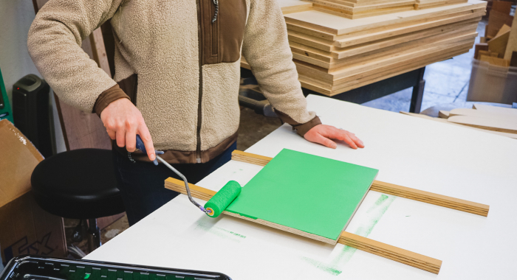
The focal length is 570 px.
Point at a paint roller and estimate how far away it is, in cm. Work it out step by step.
Position in the image: (216, 199)
Endpoints: (137, 147), (228, 205)
Apparent span = sqrt((228 - 137)^2 + (205 - 147)^2) = 108 px
Physical span ≈ 25.6 cm
Depth = focal length * physical span / apparent span = 570 * 25.6 / 108 = 135.1 cm
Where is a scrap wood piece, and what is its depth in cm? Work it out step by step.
Position in the image: (342, 239)
Endpoints: (167, 180), (439, 268)
Apparent span = sqrt((439 - 167)^2 + (268 - 180)^2) = 286 px
Physical span ≈ 63.7 cm
Depth = focal length * physical span / apparent span = 570 * 63.7 / 286 = 127.0 cm
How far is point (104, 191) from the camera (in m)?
1.961
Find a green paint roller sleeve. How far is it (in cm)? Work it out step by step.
Position in the image: (223, 198)
Endpoints: (207, 214), (238, 183)
Apparent span = sqrt((238 - 207)^2 + (214 - 183)^2) = 44 px
Physical span ≈ 10.5 cm
Depth = focal length * physical span / apparent span = 570 * 10.5 / 44 = 136.0 cm
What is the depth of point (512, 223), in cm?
140.3
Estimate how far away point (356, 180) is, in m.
1.491
